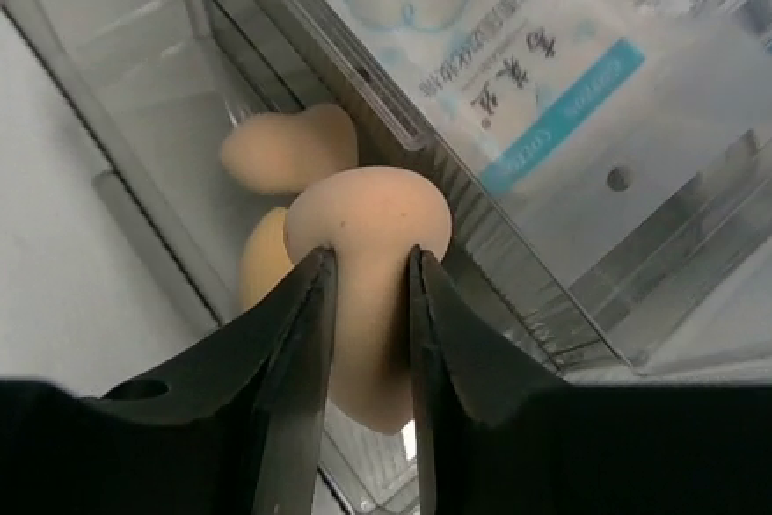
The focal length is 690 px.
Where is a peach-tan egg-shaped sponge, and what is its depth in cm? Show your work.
Location: (368, 213)
Opposite edges: (331, 398), (381, 168)
Size in the image = sqrt((381 - 331)^2 + (398 - 168)^2) = 235 px
True size: about 5.1 cm
Depth = focal length * true size / size in the image = 690 * 5.1 / 235 = 15.0 cm
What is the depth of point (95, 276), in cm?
33.0
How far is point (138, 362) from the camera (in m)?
0.320
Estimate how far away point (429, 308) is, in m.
0.109
